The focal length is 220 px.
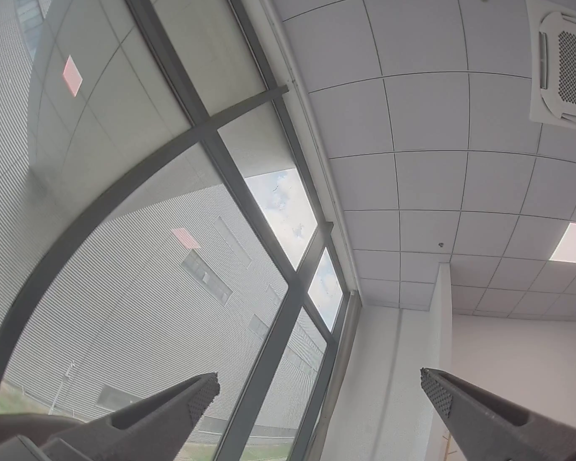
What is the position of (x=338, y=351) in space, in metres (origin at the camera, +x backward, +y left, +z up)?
(-2.539, -0.657, -1.582)

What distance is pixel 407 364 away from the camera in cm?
228.8

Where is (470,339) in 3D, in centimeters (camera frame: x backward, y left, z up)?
(-207.8, -244.6, -138.3)

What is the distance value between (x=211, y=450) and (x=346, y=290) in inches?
102.60

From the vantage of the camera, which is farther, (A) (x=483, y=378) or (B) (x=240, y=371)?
(A) (x=483, y=378)

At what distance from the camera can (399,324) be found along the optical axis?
9.116 feet

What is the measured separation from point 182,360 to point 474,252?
2517mm

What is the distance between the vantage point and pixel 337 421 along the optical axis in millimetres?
2055

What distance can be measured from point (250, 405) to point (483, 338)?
303.8cm

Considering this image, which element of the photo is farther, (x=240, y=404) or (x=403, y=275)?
(x=403, y=275)

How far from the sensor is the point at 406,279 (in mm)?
2385

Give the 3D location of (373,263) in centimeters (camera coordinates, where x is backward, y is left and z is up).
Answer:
(-245.3, -101.9, -37.6)

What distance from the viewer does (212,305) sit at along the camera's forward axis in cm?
118.6

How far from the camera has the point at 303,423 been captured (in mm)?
1949

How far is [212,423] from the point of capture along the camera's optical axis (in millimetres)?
1048

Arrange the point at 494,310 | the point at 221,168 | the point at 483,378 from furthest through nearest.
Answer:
1. the point at 494,310
2. the point at 483,378
3. the point at 221,168

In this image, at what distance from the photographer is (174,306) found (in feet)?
3.178

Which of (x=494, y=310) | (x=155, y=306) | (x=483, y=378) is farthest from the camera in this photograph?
(x=494, y=310)

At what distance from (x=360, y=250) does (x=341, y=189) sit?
32.32 inches

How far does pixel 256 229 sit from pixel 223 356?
86.7 cm

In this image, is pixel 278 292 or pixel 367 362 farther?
pixel 367 362

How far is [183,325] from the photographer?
1.003 m

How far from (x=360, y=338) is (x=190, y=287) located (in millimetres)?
2717
